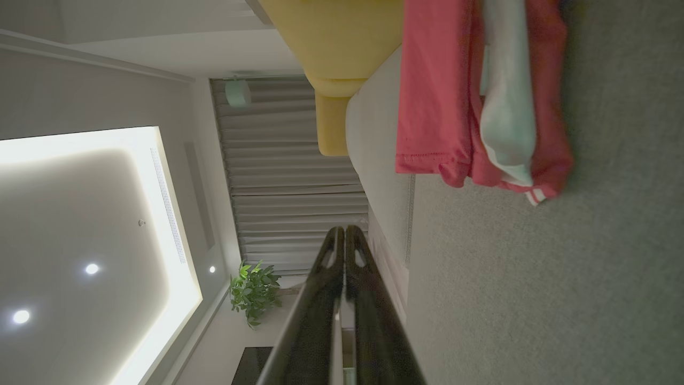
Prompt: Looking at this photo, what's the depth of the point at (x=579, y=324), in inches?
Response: The point at (x=579, y=324) sits about 5 inches away.

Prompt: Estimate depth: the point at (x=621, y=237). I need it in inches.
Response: I'd say 4 inches.

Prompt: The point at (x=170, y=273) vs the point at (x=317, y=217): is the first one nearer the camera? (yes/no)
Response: Yes

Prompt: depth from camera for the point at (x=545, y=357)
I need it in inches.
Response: Somewhere near 6 inches.

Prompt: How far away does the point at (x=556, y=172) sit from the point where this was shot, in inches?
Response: About 5 inches.

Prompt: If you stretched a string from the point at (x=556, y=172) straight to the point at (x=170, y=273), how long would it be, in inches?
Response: approx 140 inches

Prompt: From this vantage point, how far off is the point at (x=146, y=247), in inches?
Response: Around 103 inches.

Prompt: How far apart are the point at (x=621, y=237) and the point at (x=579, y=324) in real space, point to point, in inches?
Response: It's about 2 inches.

